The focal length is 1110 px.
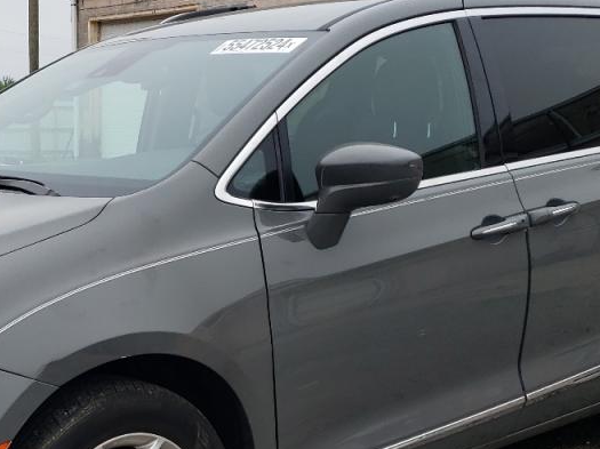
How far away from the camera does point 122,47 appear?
13.6 ft

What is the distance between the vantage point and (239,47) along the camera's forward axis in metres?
3.63

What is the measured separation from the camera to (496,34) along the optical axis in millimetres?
3973

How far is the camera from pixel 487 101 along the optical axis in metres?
3.84

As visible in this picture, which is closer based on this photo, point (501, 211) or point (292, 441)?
point (292, 441)

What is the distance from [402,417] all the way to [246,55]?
4.06 ft

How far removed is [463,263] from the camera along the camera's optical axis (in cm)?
354

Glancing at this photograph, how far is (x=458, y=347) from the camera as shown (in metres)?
3.55

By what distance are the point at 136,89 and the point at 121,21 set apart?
52.5 feet

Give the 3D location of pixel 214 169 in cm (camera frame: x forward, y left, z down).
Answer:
(308, 24, -15)

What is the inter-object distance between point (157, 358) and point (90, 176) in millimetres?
640

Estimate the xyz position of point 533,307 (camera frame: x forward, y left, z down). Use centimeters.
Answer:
(379, -78, 28)

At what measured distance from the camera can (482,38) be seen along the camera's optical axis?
392 cm

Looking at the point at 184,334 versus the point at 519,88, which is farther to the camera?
the point at 519,88

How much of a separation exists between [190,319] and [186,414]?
0.25m

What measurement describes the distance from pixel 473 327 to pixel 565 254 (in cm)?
52

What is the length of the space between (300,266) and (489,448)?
1.17 metres

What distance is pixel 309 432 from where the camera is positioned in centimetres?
314

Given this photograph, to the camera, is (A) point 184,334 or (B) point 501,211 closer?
(A) point 184,334

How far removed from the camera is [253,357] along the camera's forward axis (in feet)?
9.74

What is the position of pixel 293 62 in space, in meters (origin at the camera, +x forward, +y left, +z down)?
(3.38, 0.02, -0.48)
